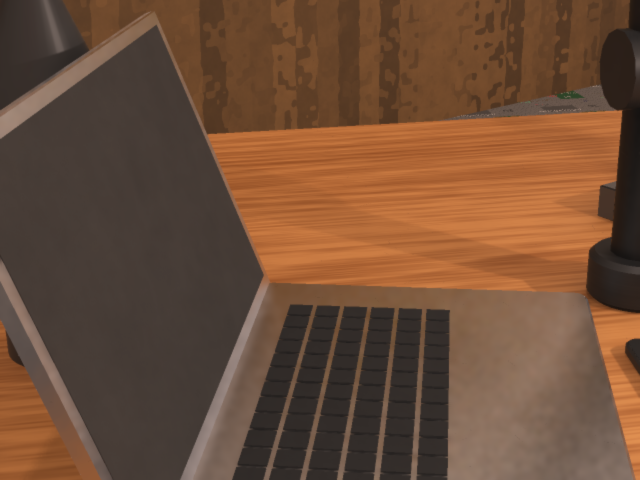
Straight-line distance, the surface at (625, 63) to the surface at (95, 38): 226.9 cm.
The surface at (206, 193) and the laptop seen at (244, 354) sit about 11.2 cm from each other.
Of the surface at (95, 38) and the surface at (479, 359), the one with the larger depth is the surface at (95, 38).
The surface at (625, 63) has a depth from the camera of 75.0 cm.
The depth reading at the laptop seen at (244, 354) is 72.0 cm.
